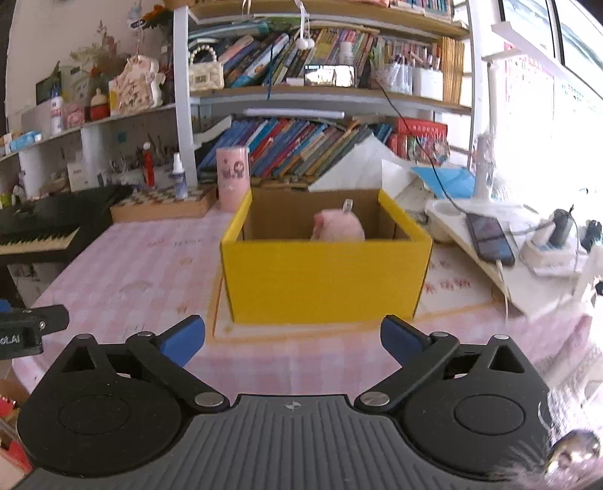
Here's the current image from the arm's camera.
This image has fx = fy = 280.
<question>What is the depth value of the pink plush toy near (338, 228) in cm?</question>
<answer>40.0</answer>
<question>Would the yellow cardboard box near (323, 279) be farther from the viewpoint than the phone near (490, 237)? Yes or no?</question>
<answer>No.</answer>
<question>What is the distance between the camera and the spot at (241, 26) in cm?</question>
<answer>58.6</answer>
<question>Which is the closer of the two, the spot at (136, 303) or the spot at (190, 182)?</question>
<answer>spot at (136, 303)</answer>
<question>Can you tell how much farther the camera is from the spot at (222, 18) than from the spot at (252, 258) in cm?</question>
<answer>33.7</answer>
<question>Distance, the pink plush toy near (338, 228) to the yellow cardboard box near (323, 279) in cm?</question>
<answer>11.7</answer>
<question>Tell me the distance from the camera to the spot at (391, 145). I need it in cm.</question>
<answer>83.5</answer>
